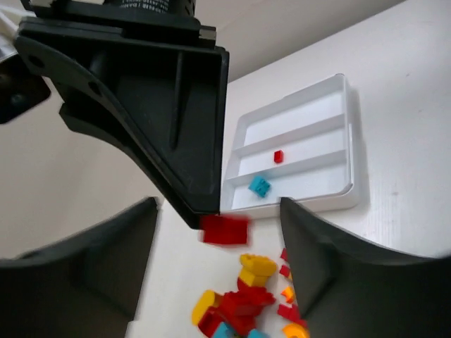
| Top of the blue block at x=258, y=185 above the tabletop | 4 centimetres |
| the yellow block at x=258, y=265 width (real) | 3 centimetres |
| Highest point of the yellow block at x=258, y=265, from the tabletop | 6 centimetres |
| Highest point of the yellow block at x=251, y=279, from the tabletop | 4 centimetres |
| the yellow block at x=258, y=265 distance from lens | 43 centimetres |
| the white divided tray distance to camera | 56 centimetres |
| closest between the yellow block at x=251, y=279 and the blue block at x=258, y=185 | the yellow block |
